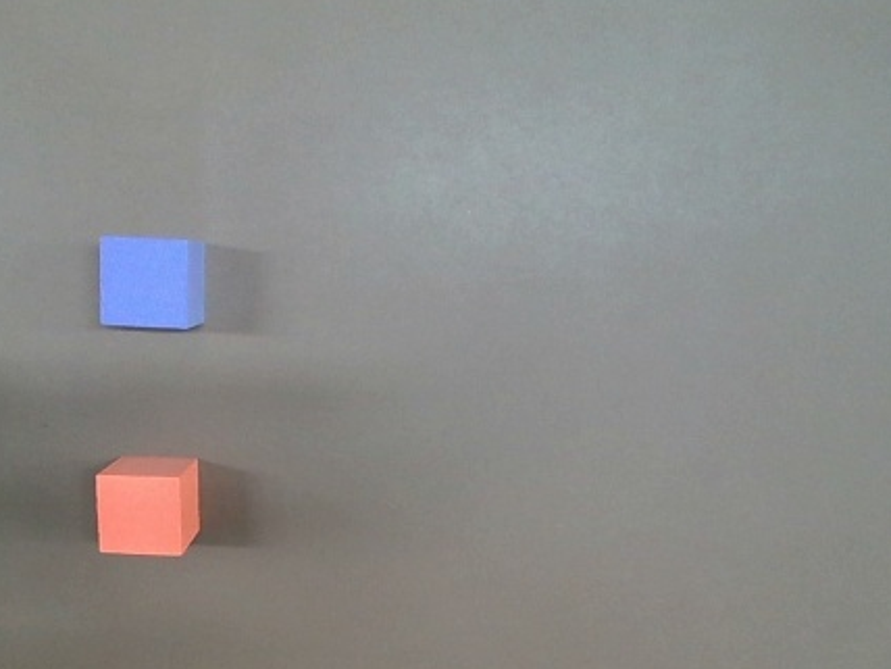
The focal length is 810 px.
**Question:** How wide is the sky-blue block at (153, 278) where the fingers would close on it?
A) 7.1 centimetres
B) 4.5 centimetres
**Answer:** A) 7.1 centimetres

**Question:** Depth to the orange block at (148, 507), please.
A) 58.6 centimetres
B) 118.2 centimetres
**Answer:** A) 58.6 centimetres

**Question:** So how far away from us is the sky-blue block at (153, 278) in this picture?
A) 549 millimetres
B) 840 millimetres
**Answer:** A) 549 millimetres

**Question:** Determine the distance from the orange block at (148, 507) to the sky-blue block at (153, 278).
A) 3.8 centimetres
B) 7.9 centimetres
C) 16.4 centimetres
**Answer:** C) 16.4 centimetres

